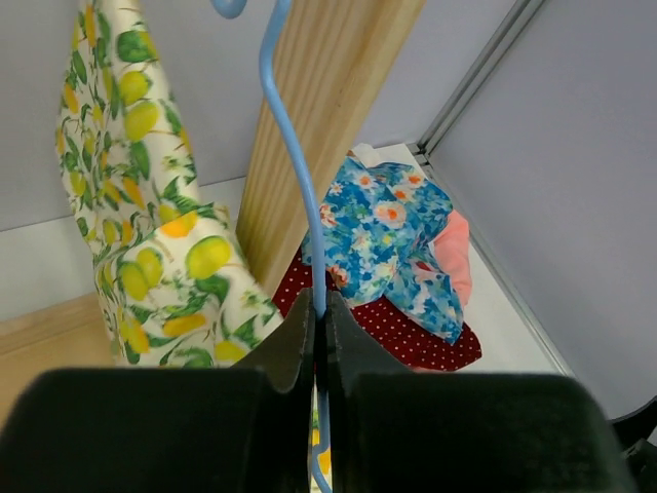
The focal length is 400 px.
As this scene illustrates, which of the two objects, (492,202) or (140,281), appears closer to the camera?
(140,281)

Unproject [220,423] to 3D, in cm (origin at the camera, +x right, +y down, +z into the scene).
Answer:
(-0.9, 1.4, 3.1)

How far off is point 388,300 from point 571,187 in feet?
1.289

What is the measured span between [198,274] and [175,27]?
0.308m

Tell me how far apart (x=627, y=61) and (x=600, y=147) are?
0.115 metres

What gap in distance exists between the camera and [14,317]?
435 millimetres

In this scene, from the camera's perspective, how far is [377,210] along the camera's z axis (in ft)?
1.447

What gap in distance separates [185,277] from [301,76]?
0.358 ft

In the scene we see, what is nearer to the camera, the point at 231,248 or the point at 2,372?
the point at 231,248

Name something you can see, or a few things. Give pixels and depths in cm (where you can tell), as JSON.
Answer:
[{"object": "thin blue hanger", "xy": [298, 164]}, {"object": "skirt", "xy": [154, 247], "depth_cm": 19.5}]

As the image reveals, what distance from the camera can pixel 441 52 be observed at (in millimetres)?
623

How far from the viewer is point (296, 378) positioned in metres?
0.072

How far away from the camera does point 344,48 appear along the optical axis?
0.399ft

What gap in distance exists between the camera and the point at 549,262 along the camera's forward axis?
0.713m

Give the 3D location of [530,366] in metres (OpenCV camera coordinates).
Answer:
(0.331, 0.192, 0.656)

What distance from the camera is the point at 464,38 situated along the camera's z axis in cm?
61.7

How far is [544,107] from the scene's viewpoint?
2.075ft

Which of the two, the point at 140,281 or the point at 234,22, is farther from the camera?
the point at 234,22
